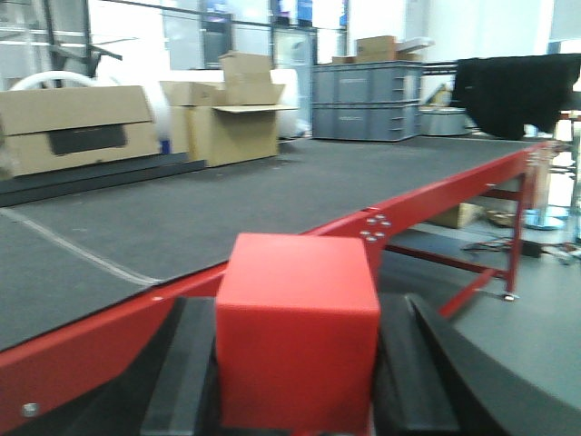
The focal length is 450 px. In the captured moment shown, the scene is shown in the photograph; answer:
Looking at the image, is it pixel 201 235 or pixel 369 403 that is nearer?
pixel 369 403

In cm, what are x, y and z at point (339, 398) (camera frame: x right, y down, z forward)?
(1.1, 4.4, 10.0)

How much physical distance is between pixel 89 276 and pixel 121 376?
78.4 cm

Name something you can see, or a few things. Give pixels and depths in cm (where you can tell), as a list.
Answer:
- red block (297, 339): 9.4 cm
- black cloth (517, 91)
- table (273, 186)

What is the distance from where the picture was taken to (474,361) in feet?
0.28

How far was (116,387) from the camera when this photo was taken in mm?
81

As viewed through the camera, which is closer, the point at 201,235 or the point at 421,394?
the point at 421,394

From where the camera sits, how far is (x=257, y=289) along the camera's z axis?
0.10 meters

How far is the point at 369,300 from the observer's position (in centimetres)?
9.7

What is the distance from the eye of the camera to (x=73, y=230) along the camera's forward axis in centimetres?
101.8

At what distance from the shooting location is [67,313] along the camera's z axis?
66.3 cm

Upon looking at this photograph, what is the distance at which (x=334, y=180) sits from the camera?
4.892 ft

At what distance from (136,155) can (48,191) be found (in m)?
0.35

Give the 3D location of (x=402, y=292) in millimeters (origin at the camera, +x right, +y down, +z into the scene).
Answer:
(907, 735, 3662)

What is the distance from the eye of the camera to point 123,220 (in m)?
1.07

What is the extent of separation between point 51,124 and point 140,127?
300mm

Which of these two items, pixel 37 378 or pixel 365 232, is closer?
pixel 37 378

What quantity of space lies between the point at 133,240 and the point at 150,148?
763mm
